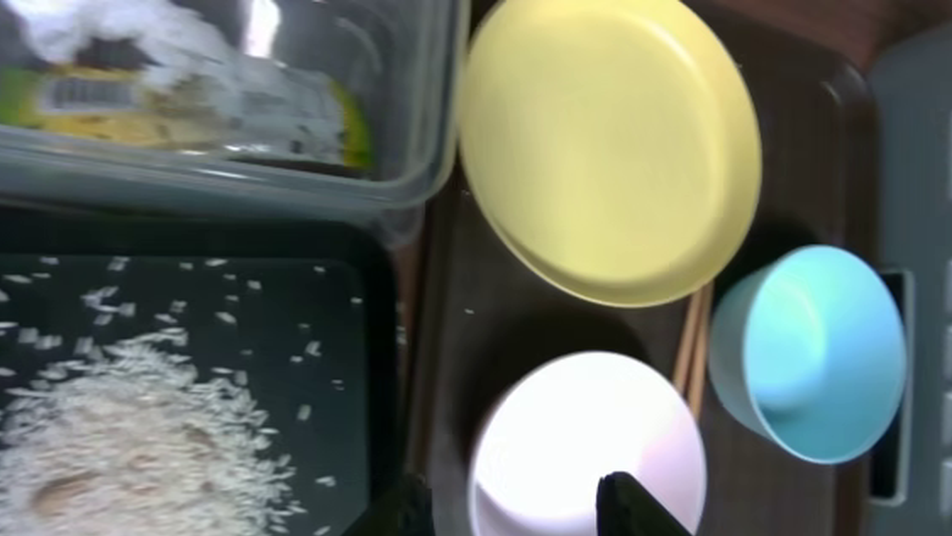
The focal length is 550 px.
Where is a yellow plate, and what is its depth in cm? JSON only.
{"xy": [614, 158], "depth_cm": 31.5}
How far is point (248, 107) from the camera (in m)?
0.223
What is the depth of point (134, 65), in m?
0.216
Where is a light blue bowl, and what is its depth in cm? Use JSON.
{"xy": [808, 338], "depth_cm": 34.8}
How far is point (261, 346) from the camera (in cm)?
24.7
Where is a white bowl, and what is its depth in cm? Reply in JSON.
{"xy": [592, 421], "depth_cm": 29.8}
